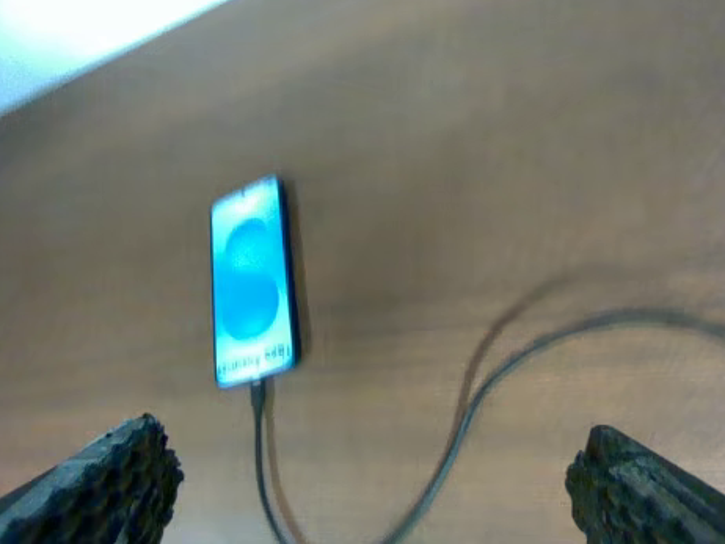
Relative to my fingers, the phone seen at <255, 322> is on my left.
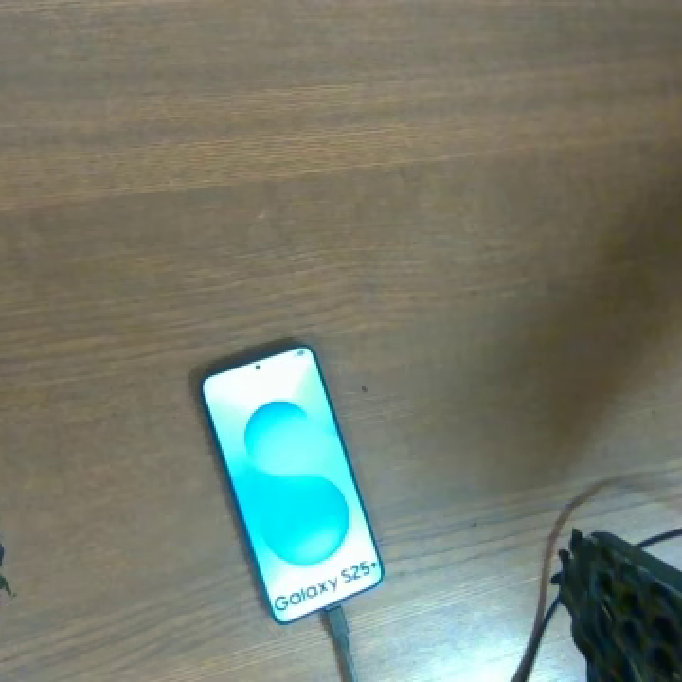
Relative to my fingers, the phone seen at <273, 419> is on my left.
